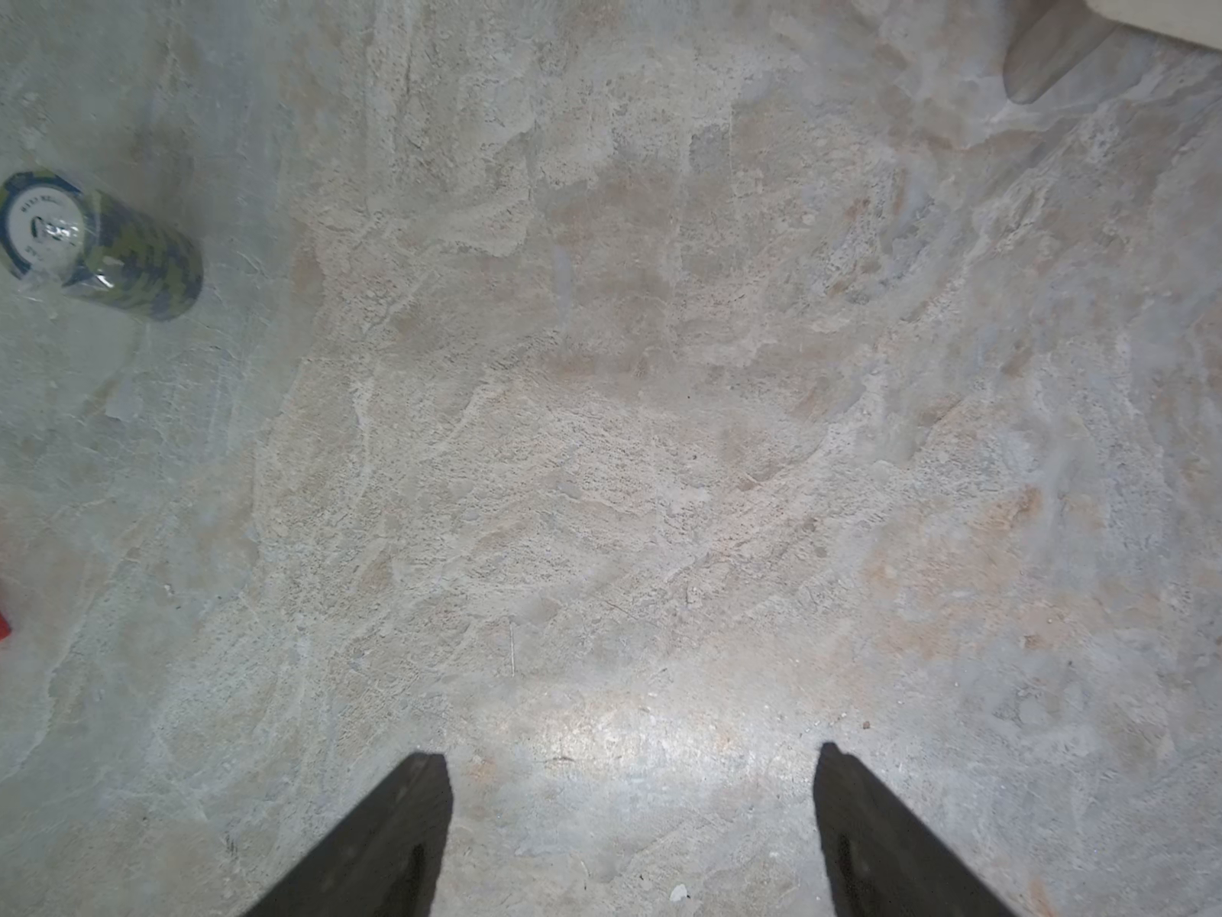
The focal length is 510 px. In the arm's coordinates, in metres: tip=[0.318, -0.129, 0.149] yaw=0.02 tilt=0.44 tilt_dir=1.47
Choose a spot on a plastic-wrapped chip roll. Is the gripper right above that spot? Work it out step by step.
Plastic-wrapped chip roll: at (72, 237)
Spot straight below the gripper: (621, 585)
Error right in the picture ≈ -0.189 m
Error up in the picture ≈ 0.127 m
Picture right, in the arm's axes = (cos(yaw), sin(yaw)) = (cos(0.02), sin(0.02)) = (1.000, 0.020)
Picture up, in the arm's axes = (-sin(yaw), cos(yaw)) = (-0.020, 1.000)
Move = error right · picture right + error up · picture up = -0.189 · (1.000, 0.020) + 0.127 · (-0.020, 1.000) = (-0.192, 0.123) m
Goal = tip + move = (0.318, -0.129) + (-0.192, 0.123) = (0.126, -0.006) m
Length of the move = √((-0.192)² + 0.123²) = 0.228 m
Lined up (within 0.02 m)? 0.228 ≥ 0.02, so no
